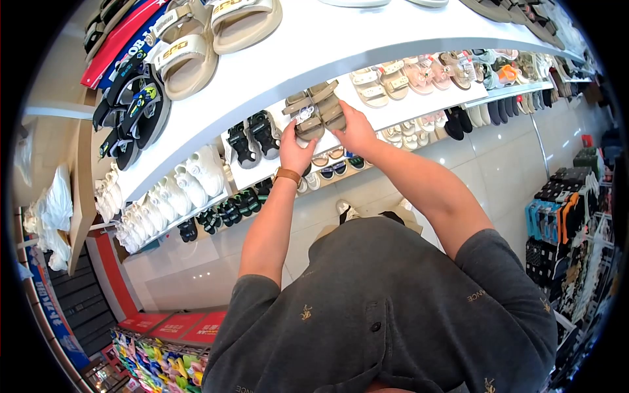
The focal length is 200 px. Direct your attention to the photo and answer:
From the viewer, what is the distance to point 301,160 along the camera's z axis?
482 mm

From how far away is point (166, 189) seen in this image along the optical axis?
567 millimetres

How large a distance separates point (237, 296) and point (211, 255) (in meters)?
1.72

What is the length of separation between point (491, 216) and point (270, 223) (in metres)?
1.95

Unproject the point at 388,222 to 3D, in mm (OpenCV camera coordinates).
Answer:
(142, 48, 412)

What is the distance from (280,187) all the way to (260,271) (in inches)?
7.47

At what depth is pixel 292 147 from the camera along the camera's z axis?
18.84 inches

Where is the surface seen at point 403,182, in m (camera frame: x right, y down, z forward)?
(0.149, -0.032, 0.346)

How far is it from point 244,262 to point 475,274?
375 millimetres

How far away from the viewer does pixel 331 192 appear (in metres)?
1.54

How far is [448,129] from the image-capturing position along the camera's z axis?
3.329ft

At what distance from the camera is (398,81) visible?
0.48 metres

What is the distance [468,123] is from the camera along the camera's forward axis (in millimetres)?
949

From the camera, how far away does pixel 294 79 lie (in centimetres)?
16.5

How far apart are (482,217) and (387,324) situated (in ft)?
0.65

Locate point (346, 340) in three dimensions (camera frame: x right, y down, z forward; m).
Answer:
(0.025, 0.148, 0.174)

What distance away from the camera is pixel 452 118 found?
0.96m

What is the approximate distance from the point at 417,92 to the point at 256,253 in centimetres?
63.2
